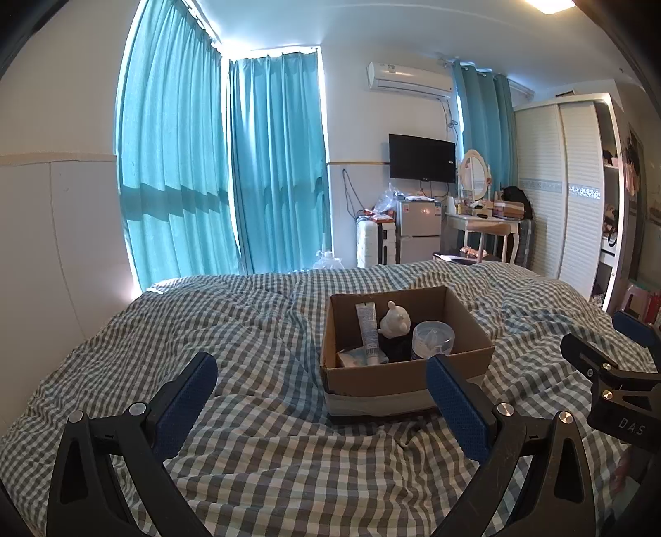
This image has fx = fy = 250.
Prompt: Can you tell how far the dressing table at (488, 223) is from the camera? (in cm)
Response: 137.7 centimetres

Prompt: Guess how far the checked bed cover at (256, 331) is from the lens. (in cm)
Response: 47.9 centimetres

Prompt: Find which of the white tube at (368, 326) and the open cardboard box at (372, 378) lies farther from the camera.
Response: the white tube

